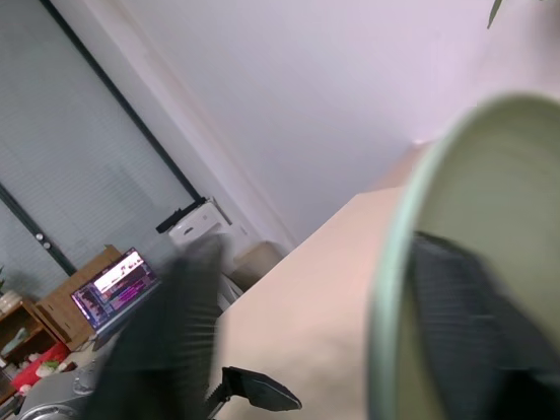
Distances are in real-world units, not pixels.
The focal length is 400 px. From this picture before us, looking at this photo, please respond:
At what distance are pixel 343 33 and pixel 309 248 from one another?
1.635ft

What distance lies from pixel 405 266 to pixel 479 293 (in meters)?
0.021

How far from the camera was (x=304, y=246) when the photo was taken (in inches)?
31.49

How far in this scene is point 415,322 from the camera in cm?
8.5

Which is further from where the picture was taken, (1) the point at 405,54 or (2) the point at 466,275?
(1) the point at 405,54

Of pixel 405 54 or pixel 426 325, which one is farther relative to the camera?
pixel 405 54

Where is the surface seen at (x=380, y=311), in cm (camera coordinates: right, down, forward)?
(2.3, 2.3, 9.0)

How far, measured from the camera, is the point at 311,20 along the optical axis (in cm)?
95.4

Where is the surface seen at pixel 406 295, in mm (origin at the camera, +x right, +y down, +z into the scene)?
(28, 19, 89)

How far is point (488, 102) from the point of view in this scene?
124 millimetres

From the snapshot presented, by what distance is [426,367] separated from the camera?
7.7 centimetres

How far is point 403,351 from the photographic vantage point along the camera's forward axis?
8.6cm

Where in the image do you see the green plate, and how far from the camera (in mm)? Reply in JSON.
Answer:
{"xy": [510, 169], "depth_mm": 140}

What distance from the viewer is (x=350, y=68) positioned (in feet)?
3.133

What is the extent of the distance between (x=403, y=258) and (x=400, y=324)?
0.049 feet

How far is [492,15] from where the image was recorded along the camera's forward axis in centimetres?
54.4
